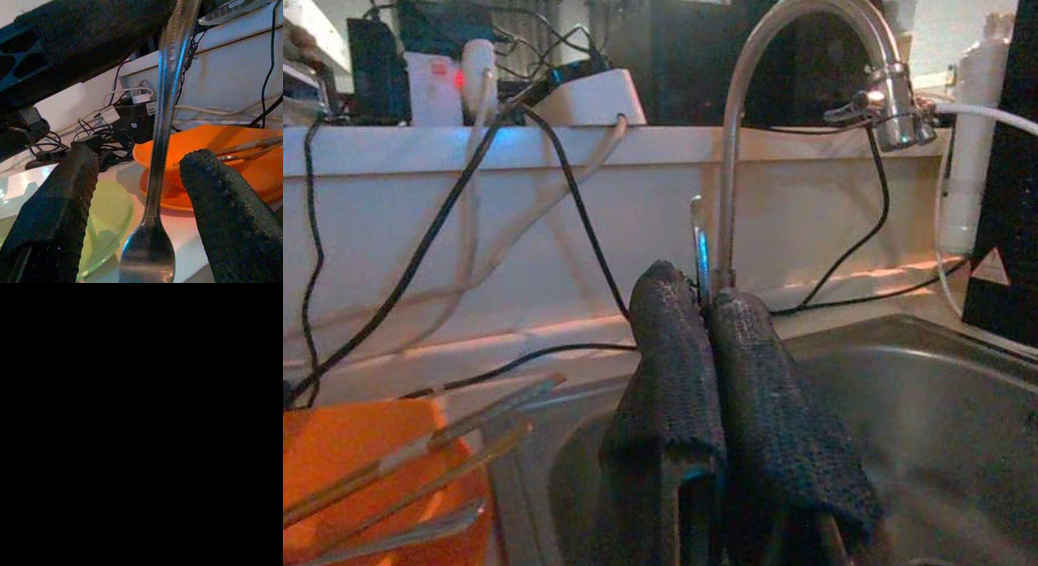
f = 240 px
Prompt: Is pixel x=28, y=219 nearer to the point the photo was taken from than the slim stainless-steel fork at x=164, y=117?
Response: yes

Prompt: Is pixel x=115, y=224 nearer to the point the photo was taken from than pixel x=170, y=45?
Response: no

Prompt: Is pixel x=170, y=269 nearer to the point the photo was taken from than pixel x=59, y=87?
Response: no

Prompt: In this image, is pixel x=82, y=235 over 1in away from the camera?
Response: yes

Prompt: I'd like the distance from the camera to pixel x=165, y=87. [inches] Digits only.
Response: 3.5

